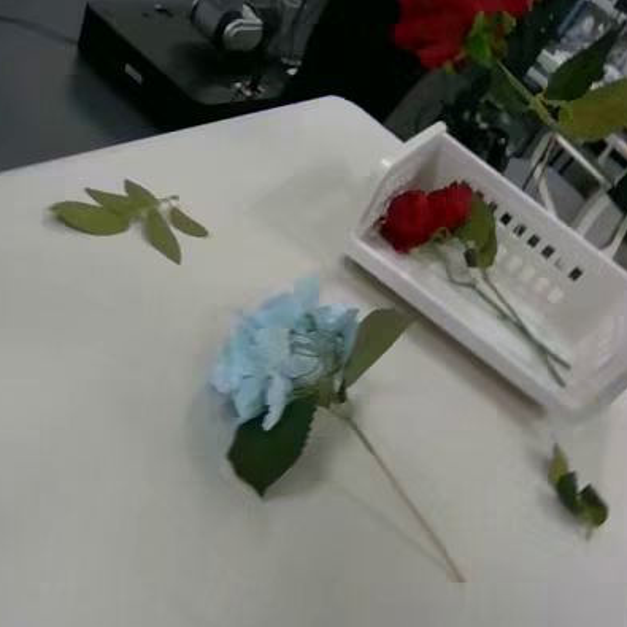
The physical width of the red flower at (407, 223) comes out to 2.2 in.
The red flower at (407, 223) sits 30.2 in from the camera.
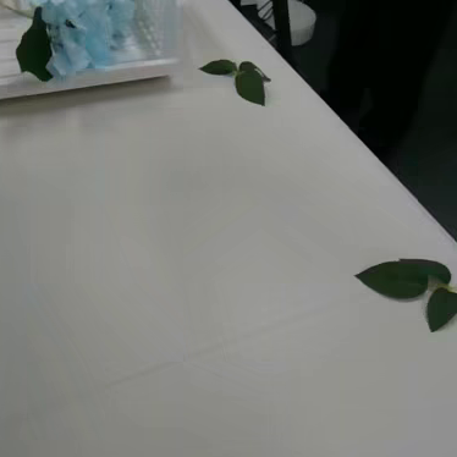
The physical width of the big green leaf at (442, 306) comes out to 1.0 in.
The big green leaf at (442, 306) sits 19.8 in from the camera.
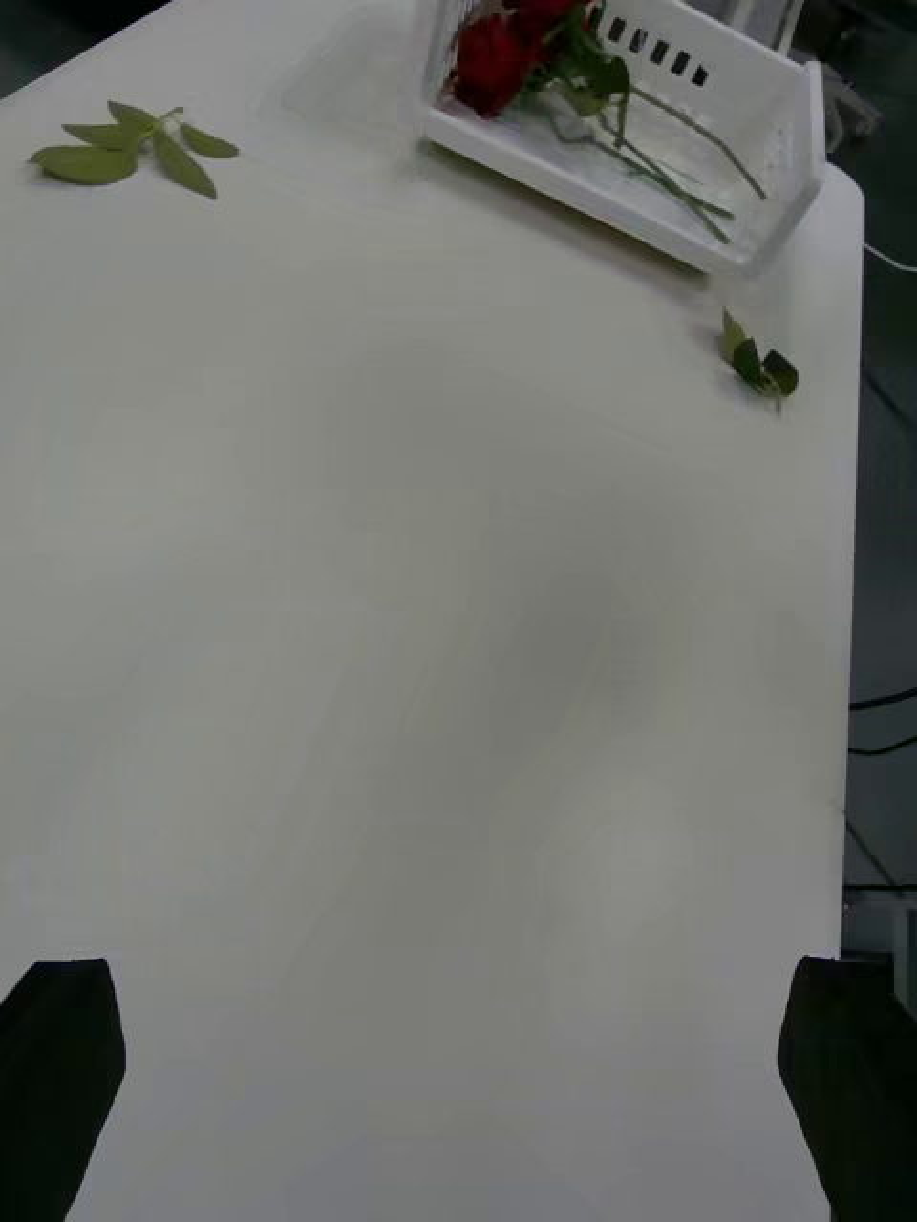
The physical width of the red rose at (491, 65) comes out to 2.6 in.
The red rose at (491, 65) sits 26.8 in from the camera.
